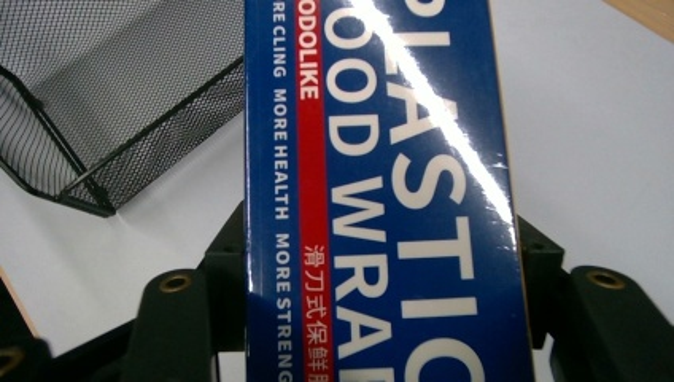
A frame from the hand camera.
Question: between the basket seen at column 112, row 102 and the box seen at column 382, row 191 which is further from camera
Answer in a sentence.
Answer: Given the basket seen at column 112, row 102 and the box seen at column 382, row 191, the farther one from the lens is the basket.

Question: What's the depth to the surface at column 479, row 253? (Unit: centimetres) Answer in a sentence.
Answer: The distance from the camera to the surface at column 479, row 253 is 7.0 centimetres.

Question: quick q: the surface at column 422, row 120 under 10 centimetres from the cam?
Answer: yes

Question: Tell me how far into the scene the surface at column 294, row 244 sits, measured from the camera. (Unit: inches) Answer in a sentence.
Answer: The depth of the surface at column 294, row 244 is 2.8 inches.

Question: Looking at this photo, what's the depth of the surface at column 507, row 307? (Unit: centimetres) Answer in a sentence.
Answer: The surface at column 507, row 307 is at a depth of 6.9 centimetres.

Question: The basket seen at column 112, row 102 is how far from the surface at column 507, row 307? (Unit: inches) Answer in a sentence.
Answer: The distance separating the surface at column 507, row 307 and the basket seen at column 112, row 102 is roughly 13.3 inches.

